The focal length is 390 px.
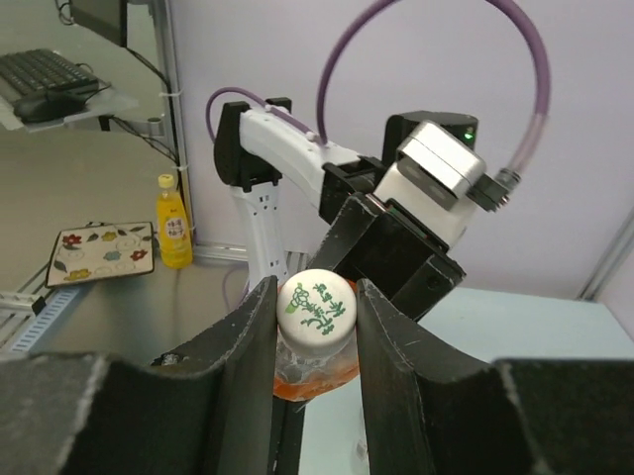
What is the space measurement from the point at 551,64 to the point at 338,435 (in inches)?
29.61

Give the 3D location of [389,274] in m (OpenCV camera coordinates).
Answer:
(0.044, 0.022, 0.251)

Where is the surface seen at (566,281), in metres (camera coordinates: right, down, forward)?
(0.621, 0.105, 0.973)

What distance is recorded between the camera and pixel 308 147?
0.41 m

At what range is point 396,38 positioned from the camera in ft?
2.30

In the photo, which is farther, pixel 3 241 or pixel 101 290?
pixel 3 241

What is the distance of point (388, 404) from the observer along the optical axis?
0.07 meters

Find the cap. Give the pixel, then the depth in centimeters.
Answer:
(315, 308), 14.0 centimeters

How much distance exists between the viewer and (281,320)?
13.8 cm

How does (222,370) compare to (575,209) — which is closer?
(222,370)

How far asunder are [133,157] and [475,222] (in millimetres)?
1108

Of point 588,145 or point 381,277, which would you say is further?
point 588,145

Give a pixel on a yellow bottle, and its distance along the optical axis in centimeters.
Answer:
[175,223], 82.7 centimeters

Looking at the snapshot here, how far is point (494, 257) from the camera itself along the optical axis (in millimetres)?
952

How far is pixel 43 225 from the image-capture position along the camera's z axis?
3.215ft

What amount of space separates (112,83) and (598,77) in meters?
0.92

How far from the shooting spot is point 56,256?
0.86m

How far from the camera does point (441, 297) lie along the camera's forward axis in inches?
9.02

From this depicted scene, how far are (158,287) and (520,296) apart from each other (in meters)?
0.84
